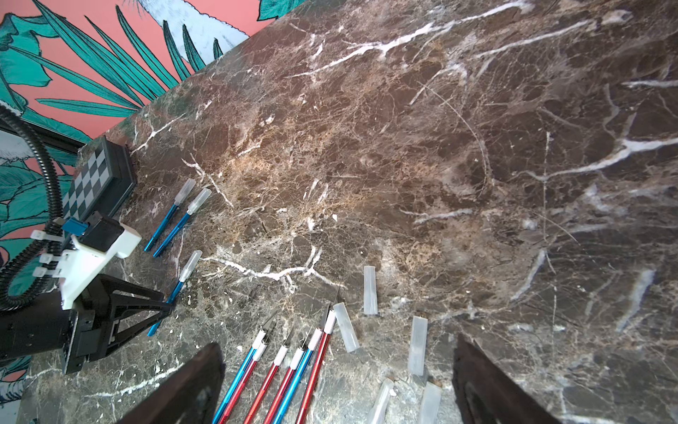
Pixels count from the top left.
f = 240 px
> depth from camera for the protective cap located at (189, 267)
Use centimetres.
34.2 cm.
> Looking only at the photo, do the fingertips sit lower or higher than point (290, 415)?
Higher.
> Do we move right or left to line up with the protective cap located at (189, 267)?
Left.
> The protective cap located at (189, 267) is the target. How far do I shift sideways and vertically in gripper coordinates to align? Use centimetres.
Left: 21.3 cm, down: 12.4 cm.
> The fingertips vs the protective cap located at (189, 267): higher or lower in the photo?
Lower.
